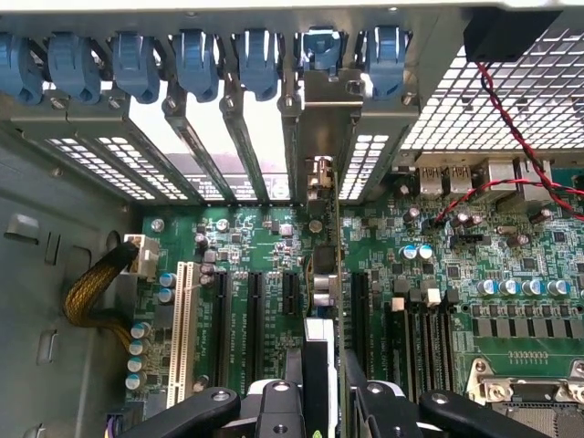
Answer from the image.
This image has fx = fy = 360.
Camera-to-blue retention clips range?
Answer: About 11.2 cm.
Find the true width of the blue retention clips.
Answer: About 1.2 cm.
how far apart the motherboard seen at column 475, row 274 and the gpu seen at column 320, row 274
Answer: About 11.8 cm.
Between the motherboard and the gpu, which is at greater depth?
Answer: The motherboard.
